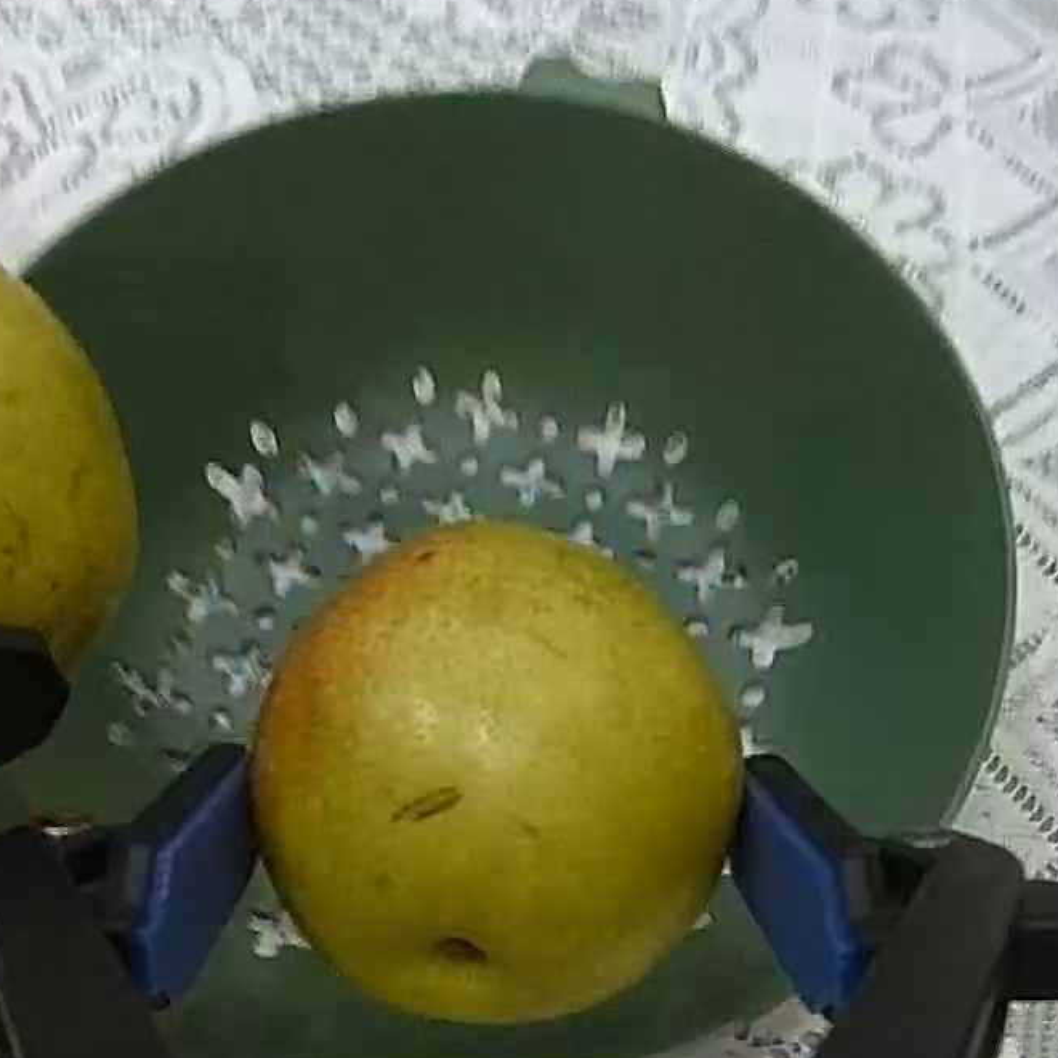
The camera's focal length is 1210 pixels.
In the depth comparison of the reddish pear and the green perforated bowl at column 837, row 372, the closer one is the reddish pear.
The span of the reddish pear from edge to edge is 5 centimeters.
The green strainer bowl at column 917, row 438 lies at roughly 21 centimeters from the camera.
